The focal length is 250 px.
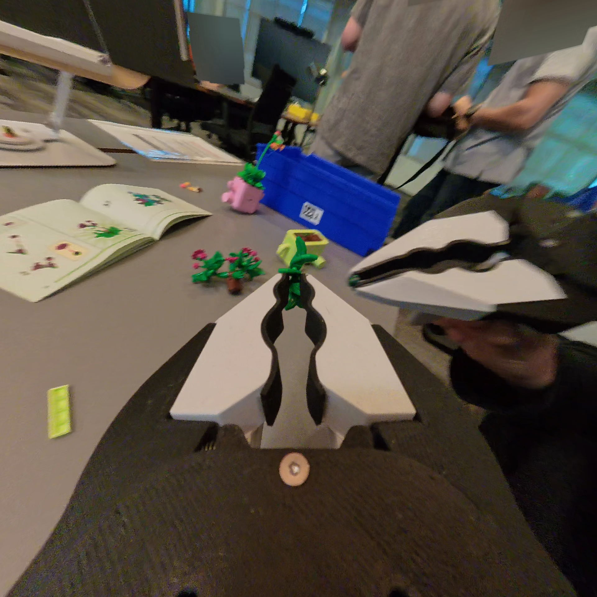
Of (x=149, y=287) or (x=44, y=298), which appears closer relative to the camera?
(x=44, y=298)

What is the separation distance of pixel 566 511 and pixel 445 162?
173.6 cm

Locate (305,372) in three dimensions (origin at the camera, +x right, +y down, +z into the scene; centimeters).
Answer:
(0.7, 7.0, 23.5)

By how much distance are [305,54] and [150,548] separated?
6705 mm

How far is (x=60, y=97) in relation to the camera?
0.36m

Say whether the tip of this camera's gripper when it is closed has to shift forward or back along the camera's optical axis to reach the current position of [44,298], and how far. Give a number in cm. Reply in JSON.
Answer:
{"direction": "forward", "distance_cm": 4.8}

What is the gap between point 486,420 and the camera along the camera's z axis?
0.902 feet

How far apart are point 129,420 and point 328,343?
5.9cm

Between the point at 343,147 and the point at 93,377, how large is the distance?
1290mm

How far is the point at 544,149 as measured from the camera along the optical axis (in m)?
4.60

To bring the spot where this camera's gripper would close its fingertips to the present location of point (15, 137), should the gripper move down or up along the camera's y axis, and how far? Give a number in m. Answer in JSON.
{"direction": "up", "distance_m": 0.212}

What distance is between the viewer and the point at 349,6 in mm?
4885

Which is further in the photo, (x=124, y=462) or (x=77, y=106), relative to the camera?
(x=77, y=106)

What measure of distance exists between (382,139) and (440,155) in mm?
618

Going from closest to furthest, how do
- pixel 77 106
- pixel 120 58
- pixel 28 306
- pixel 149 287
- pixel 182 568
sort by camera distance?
pixel 182 568
pixel 28 306
pixel 149 287
pixel 120 58
pixel 77 106

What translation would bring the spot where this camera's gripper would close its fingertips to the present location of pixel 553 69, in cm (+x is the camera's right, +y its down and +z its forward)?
(103.8, -92.0, 86.9)

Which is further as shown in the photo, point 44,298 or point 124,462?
point 44,298

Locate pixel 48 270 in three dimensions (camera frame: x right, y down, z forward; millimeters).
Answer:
(-215, -24, 216)

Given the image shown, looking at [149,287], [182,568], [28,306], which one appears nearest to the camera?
[182,568]

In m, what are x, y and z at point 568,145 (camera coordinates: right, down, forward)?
(4.769, -2.702, 4.419)

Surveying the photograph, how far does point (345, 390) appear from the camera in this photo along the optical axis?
70 millimetres

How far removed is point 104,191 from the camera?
1.031ft

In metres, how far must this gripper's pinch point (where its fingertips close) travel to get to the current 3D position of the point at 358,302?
0.23

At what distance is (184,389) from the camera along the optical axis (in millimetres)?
70

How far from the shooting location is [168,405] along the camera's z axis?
0.216 ft

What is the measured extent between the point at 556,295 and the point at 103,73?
0.52m

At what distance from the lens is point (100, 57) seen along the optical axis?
1.017 feet
